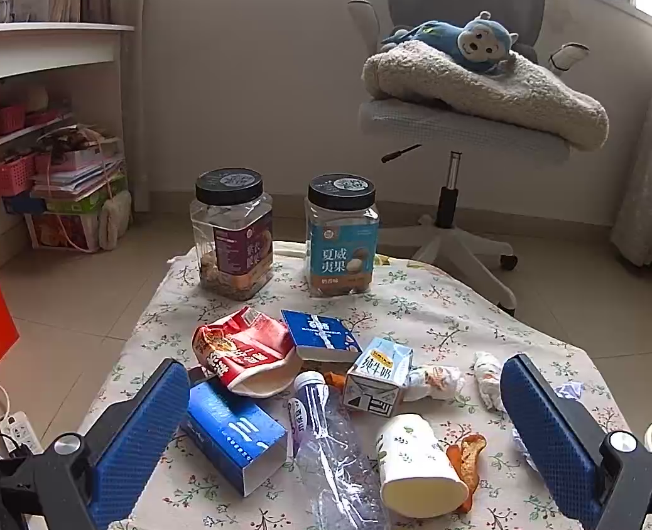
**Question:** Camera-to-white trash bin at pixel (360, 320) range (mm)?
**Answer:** This image doesn't seem to have a white trash bin in it.

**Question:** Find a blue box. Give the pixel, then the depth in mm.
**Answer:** (234, 430), 308 mm

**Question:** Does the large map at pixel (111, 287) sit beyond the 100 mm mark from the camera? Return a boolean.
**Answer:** No large map in view, so I can't say.

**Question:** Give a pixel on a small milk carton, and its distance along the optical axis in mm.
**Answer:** (377, 384), 334 mm

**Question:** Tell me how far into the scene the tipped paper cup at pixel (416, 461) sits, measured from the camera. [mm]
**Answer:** 265 mm

